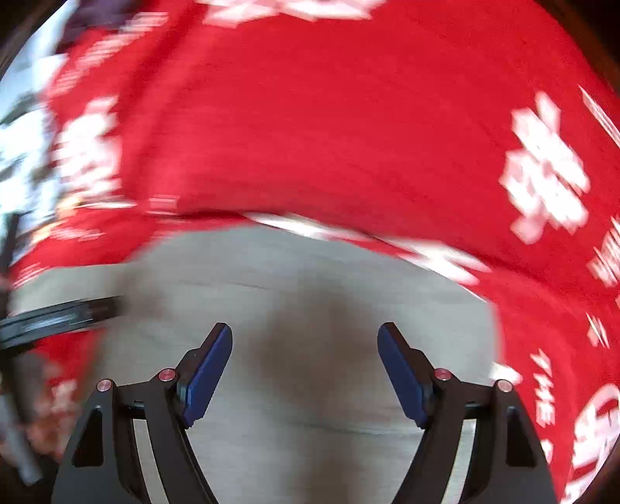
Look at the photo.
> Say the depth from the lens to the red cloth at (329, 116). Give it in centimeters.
Its depth is about 23.3 centimeters.
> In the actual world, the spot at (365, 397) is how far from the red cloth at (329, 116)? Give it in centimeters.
Somewhere around 28.6 centimeters.
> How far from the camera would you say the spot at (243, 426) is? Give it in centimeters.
About 16.3 centimeters.
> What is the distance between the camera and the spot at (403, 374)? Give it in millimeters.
Estimated at 85 millimeters.
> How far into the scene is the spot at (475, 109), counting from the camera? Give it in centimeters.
The camera is 18.8 centimeters from the spot at (475, 109).
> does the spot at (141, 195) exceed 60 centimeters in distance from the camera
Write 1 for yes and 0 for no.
0
